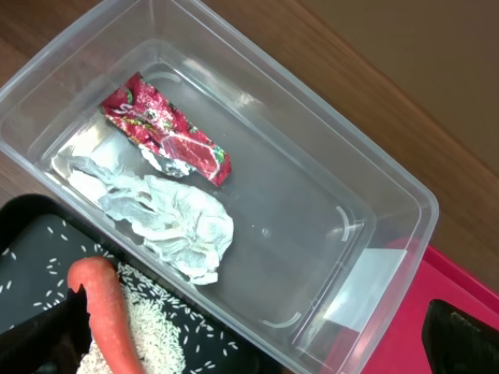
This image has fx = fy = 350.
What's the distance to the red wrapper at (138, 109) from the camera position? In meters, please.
0.344

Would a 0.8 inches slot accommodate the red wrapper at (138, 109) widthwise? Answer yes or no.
no

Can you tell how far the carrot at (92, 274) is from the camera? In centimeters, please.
28.3

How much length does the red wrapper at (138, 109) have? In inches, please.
5.4

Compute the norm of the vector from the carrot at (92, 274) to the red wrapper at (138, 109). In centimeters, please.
16.3

